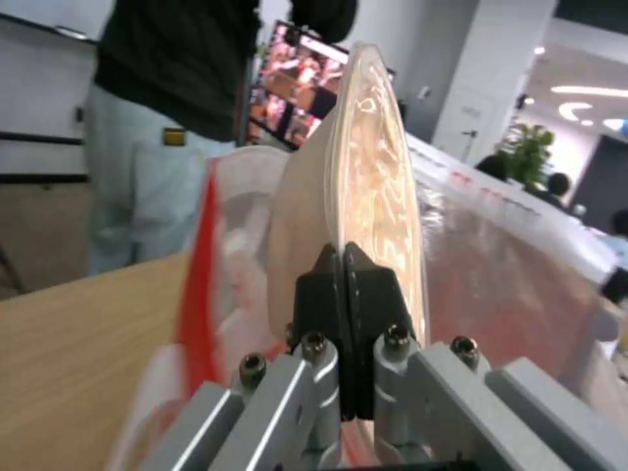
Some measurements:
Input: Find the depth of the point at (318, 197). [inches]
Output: about 6.3in
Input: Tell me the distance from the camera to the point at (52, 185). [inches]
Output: about 85.4in
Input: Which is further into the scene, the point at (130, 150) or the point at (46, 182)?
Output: the point at (46, 182)
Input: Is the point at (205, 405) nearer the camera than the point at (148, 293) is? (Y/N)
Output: Y
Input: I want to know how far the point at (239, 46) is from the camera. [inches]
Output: about 28.5in
